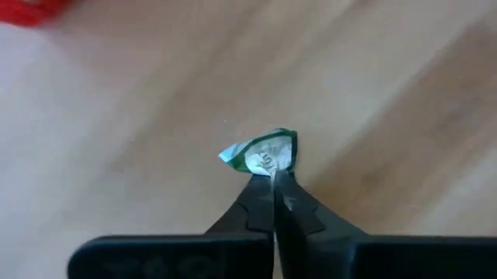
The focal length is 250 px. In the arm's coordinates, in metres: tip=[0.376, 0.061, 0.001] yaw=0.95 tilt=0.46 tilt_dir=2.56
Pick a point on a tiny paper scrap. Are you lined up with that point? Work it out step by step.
Tiny paper scrap: pixel (265, 155)
Spot straight below the gripper: (273, 185)
Error right in the picture ≈ -0.004 m
Error up in the picture ≈ 0.012 m
Picture right, in the arm's axes = (cos(yaw), sin(yaw)) = (cos(0.95), sin(0.95)) = (0.582, 0.813)
Picture up, in the arm's axes = (-sin(yaw), cos(yaw)) = (-0.813, 0.582)
Move = error right × picture right + error up × picture up = -0.004 × (0.582, 0.813) + 0.012 × (-0.813, 0.582) = (-0.012, 0.004) m
Goal = tip + move = (0.376, 0.061) + (-0.012, 0.004) = (0.364, 0.065) m
Length of the move = √((-0.012)² + 0.004²) = 0.013 m
Lined up (within 0.02 m)? 0.013 < 0.02, so yes
